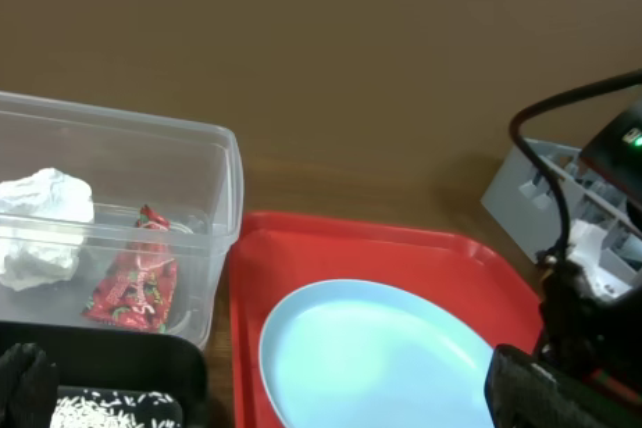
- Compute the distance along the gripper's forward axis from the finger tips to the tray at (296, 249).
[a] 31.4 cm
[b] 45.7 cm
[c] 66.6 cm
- a
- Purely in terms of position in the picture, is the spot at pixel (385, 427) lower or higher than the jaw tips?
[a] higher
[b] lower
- b
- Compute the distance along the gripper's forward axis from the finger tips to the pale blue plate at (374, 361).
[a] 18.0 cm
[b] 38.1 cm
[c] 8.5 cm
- a
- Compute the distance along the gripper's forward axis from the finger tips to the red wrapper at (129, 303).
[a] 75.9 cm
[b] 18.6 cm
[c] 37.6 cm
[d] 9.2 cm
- b
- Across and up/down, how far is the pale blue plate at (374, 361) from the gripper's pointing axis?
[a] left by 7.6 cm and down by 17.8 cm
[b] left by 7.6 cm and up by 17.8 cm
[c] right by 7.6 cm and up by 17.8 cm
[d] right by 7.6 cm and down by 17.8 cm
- d
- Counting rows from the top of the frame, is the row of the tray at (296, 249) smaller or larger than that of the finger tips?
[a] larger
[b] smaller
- b
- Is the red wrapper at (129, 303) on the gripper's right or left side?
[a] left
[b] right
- a
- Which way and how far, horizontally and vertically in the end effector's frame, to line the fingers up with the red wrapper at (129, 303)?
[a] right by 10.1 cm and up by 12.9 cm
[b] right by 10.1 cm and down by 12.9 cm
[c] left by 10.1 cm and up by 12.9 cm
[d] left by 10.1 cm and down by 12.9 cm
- d
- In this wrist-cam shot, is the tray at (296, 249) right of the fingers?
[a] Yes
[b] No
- a
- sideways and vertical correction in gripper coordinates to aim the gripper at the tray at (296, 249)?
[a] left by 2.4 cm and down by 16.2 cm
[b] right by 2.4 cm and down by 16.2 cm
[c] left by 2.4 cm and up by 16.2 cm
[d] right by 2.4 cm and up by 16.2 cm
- b
